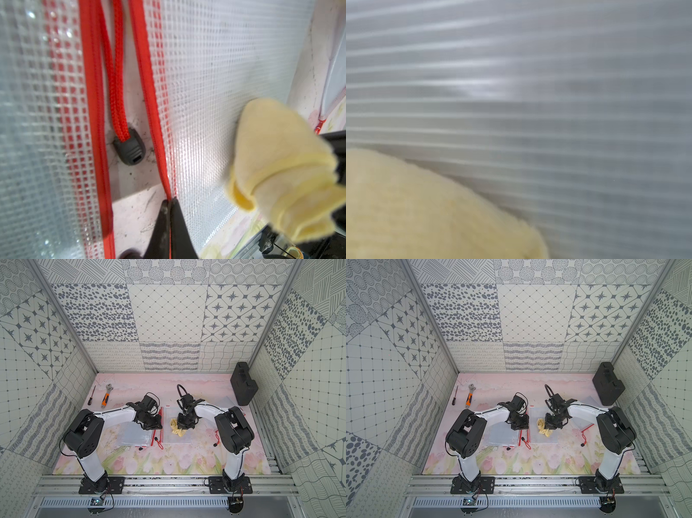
measured depth of the spot at (x=466, y=111) - 6.8 cm
the spot at (x=488, y=218) z-depth - 6.9 cm
the spot at (x=415, y=35) distance from viewpoint - 6.1 cm
the spot at (x=601, y=70) range from camera - 6.2 cm
straight-line distance the spot at (x=636, y=197) to the spot at (x=601, y=70) - 2.4 cm
3D dist the spot at (x=488, y=218) to the spot at (x=515, y=184) - 0.9 cm
